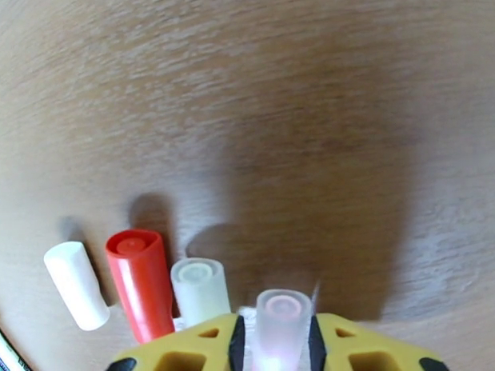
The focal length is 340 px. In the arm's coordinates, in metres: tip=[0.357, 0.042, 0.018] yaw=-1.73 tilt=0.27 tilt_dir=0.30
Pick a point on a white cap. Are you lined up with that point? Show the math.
White cap: pixel (68, 263)
Going straight down, the gripper lands at: (293, 319)
Gap right in the picture ≈ -0.078 m
Gap up in the picture ≈ 0.011 m
Picture right, in the arm's axes = (cos(yaw), sin(yaw)) = (cos(-1.73), sin(-1.73)) = (-0.159, -0.987)
Picture up, in the arm's axes = (-sin(yaw), cos(yaw)) = (0.987, -0.159)
Move = gap right × picture right + gap up × picture up = -0.078 × (-0.159, -0.987) + 0.011 × (0.987, -0.159) = (0.023, 0.075) m
Target = tip + move = (0.357, 0.042) + (0.023, 0.075) = (0.380, 0.117) m
Distance to move = √(0.023² + 0.075²) = 0.078 m
Lined up (within 0.02 m)? 0.078 ≥ 0.02, so no
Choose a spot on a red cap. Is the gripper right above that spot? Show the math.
Red cap: pixel (137, 258)
Going straight down, the gripper lands at: (293, 319)
Gap right in the picture ≈ -0.044 m
Gap up in the picture ≈ 0.020 m
Picture right, in the arm's axes = (cos(yaw), sin(yaw)) = (cos(-1.73), sin(-1.73)) = (-0.159, -0.987)
Picture up, in the arm's axes = (-sin(yaw), cos(yaw)) = (0.987, -0.159)
Move = gap right × picture right + gap up × picture up = -0.044 × (-0.159, -0.987) + 0.020 × (0.987, -0.159) = (0.027, 0.040) m
Target = tip + move = (0.357, 0.042) + (0.027, 0.040) = (0.384, 0.082) m
Distance to move = √(0.027² + 0.040²) = 0.048 m
Lined up (within 0.02 m)? 0.048 ≥ 0.02, so no
